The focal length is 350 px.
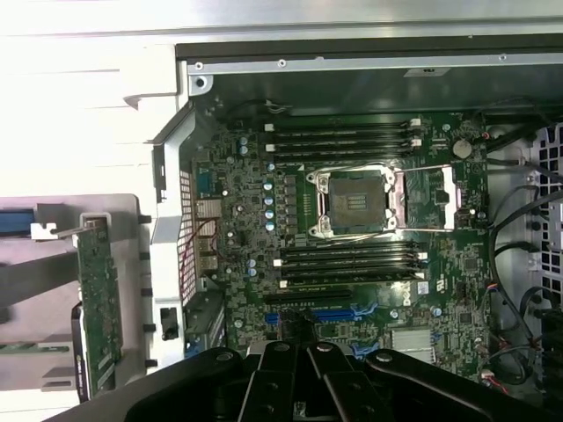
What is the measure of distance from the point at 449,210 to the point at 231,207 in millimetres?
208

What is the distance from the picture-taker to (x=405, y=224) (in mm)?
355

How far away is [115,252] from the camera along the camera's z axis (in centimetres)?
37.0

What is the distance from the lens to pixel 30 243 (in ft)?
1.20

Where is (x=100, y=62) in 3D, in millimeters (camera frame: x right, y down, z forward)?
(-193, -163, 367)

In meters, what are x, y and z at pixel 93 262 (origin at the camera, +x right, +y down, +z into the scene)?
(-0.167, 0.042, 0.307)

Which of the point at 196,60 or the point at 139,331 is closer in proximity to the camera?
the point at 196,60

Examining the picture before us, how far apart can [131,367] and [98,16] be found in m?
0.37

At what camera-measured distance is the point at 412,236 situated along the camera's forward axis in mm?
363

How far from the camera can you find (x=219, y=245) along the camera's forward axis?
35.3cm

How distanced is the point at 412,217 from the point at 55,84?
405mm

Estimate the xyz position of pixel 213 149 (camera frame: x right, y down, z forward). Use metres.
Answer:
(-0.069, -0.068, 0.354)

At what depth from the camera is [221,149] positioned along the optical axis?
0.35 m

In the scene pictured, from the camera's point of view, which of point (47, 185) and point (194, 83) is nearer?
point (194, 83)

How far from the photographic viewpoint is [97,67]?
367mm

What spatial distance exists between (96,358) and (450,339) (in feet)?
1.16

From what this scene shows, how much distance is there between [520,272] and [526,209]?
100mm

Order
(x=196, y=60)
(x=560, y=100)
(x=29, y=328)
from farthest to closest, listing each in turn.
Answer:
(x=29, y=328)
(x=560, y=100)
(x=196, y=60)

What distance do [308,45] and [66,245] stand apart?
32.3 cm

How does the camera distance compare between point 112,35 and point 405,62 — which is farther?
point 112,35

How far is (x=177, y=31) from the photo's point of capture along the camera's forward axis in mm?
367

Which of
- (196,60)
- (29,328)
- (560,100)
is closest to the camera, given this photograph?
(196,60)

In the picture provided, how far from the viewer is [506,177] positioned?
0.38 metres
